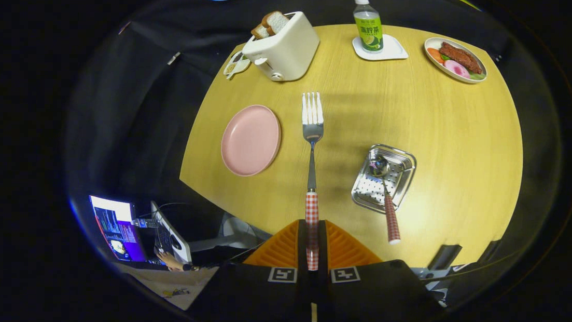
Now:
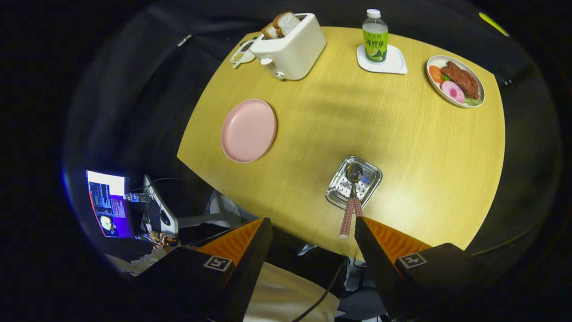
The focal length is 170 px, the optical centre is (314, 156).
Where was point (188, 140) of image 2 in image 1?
[189, 160]
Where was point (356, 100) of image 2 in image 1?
[363, 90]
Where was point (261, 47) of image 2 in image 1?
[253, 47]
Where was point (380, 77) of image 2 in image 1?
[383, 64]
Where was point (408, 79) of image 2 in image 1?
[411, 63]
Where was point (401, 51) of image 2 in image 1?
[396, 38]
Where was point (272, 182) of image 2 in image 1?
[285, 192]
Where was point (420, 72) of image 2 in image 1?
[421, 55]
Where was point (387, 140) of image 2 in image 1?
[407, 127]
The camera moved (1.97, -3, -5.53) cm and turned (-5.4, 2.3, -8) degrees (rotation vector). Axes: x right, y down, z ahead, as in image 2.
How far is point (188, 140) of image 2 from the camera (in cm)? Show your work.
Match in image 1: (189, 160)
Lens distortion: too large to triangulate
Depth by eye ≈ 57.7 cm
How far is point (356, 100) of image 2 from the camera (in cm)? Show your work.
Match in image 1: (363, 90)
Lens distortion: too large to triangulate
Depth by eye ≈ 40.4 cm
